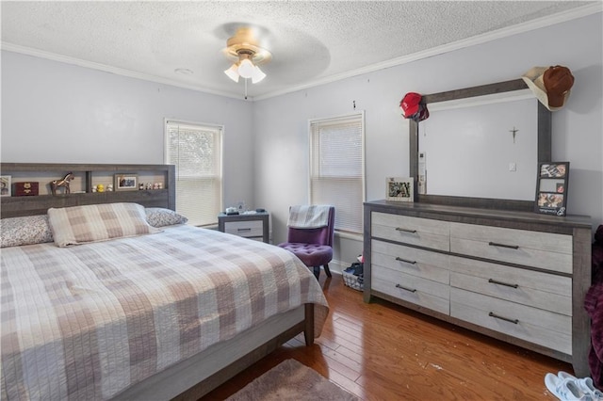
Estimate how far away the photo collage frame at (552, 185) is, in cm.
224.6
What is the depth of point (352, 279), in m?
3.31
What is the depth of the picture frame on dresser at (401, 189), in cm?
312.7
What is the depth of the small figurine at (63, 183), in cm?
297.9
